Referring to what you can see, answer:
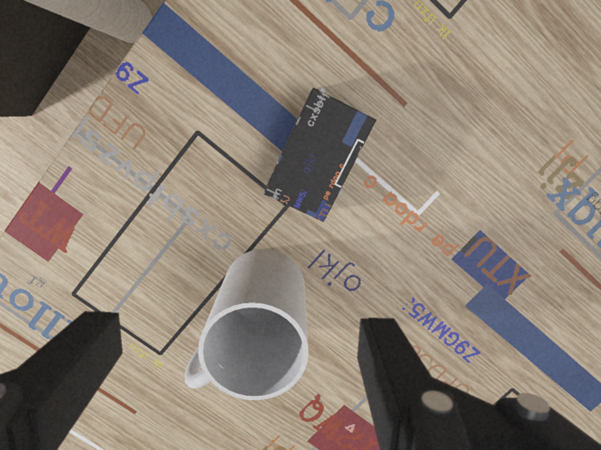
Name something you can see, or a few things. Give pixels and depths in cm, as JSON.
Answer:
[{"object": "box", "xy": [319, 155], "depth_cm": 30.4}, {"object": "mug", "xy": [255, 336], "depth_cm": 35.1}]

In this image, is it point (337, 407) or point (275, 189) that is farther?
point (337, 407)

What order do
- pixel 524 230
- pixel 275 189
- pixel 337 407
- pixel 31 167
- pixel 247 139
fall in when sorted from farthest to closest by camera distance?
1. pixel 31 167
2. pixel 337 407
3. pixel 524 230
4. pixel 247 139
5. pixel 275 189

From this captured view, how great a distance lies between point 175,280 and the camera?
0.369 metres

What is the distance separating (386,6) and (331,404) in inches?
13.74

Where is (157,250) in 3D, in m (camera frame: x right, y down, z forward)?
(-0.123, 0.022, 0.361)

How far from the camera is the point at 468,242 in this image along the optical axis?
36.3cm

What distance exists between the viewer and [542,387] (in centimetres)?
40.3

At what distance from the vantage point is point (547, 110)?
13.19 inches

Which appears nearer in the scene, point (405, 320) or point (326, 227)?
point (326, 227)

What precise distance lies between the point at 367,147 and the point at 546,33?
15.7 centimetres

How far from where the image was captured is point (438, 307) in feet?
1.244

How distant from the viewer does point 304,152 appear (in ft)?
0.995

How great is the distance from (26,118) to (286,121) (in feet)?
2.838

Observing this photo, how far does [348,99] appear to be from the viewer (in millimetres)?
331

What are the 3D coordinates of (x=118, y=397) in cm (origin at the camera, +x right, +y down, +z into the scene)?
(-17.2, 16.4, 39.9)

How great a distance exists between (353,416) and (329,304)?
12.1cm

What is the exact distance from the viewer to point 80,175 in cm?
34.3
